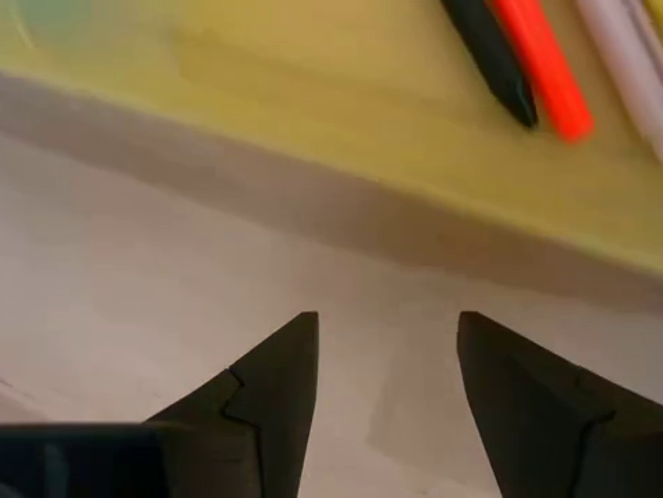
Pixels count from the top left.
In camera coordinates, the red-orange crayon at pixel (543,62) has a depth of five inches.
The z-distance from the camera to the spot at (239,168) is six inches.
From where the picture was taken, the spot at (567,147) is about five inches away.
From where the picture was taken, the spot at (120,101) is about seven inches away.
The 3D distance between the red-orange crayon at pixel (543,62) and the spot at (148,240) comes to six inches.
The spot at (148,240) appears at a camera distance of seven inches.
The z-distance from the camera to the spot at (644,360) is five inches.
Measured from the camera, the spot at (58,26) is seven inches away.
